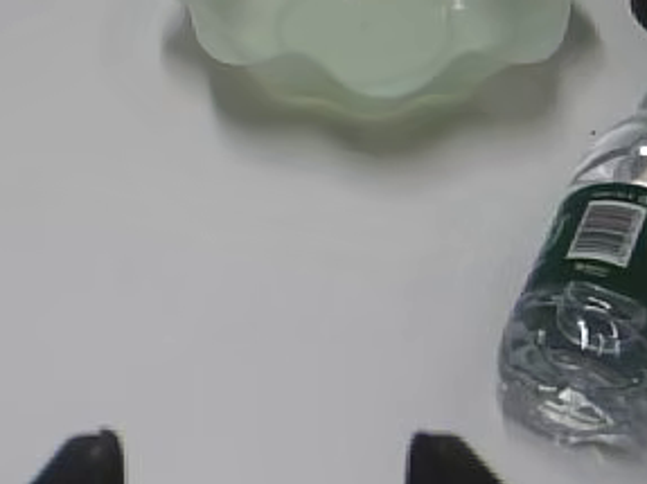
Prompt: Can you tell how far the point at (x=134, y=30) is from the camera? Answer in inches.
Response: 22.5 inches

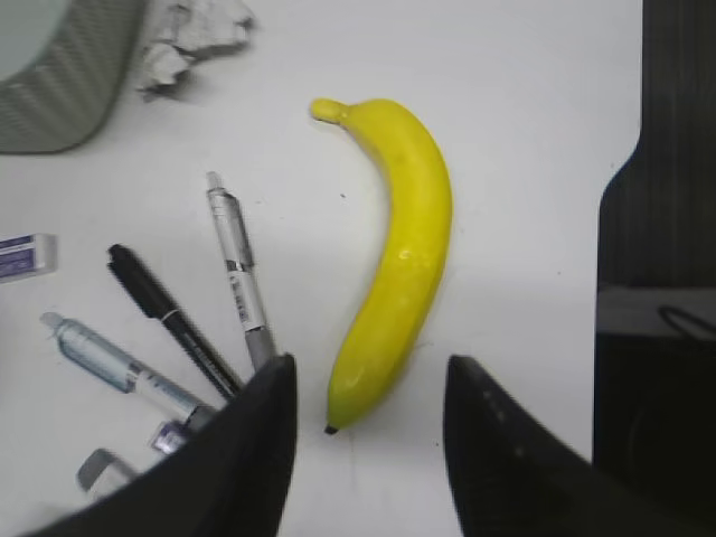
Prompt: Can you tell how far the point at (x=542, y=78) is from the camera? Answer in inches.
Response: 13.5 inches

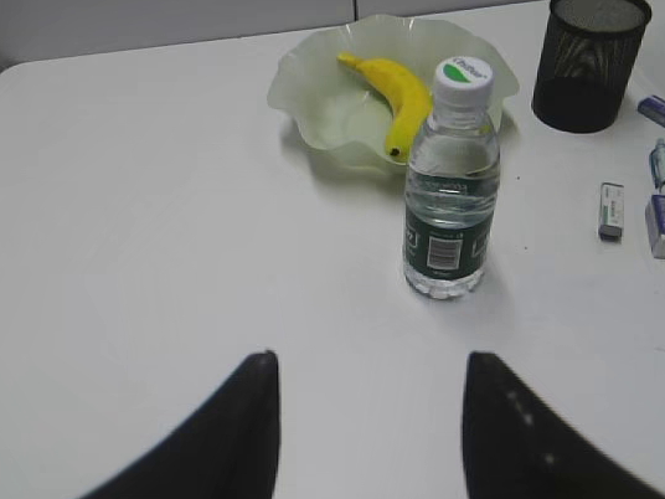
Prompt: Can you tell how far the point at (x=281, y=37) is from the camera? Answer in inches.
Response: 27.1 inches

